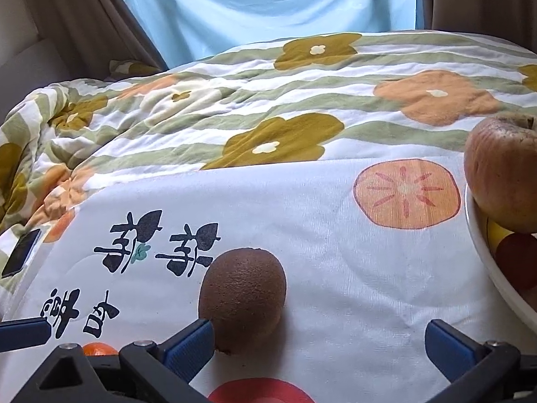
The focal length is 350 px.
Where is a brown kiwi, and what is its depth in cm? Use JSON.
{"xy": [242, 289], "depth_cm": 17.5}
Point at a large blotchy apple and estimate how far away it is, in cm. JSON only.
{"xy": [522, 162], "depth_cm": 13.9}
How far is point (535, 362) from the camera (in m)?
0.08
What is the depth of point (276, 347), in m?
0.19
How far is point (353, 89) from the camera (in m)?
0.76
